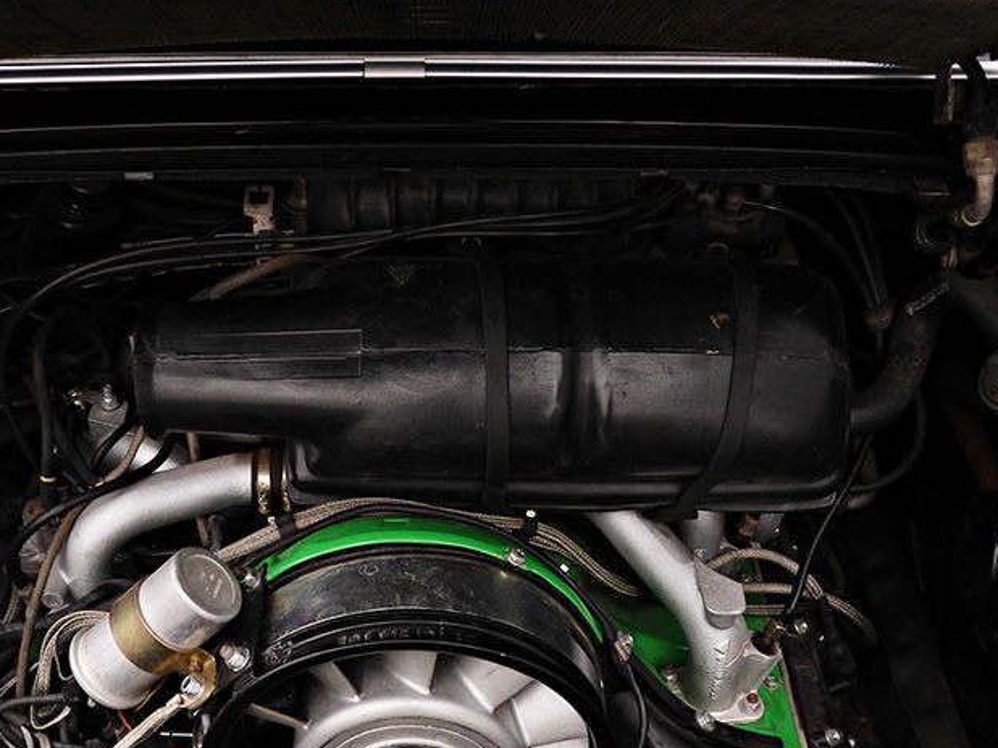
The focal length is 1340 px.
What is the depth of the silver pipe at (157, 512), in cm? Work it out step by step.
Edge pixels: (49, 577), (254, 457)
Real size ≈ 18.0 cm
Size in the image = √((254 - 49)² + (577 - 457)²) = 238 px
Distance from the camera = focal length × real size / size in the image = 1340 × 18.0 / 238 = 101.3 cm
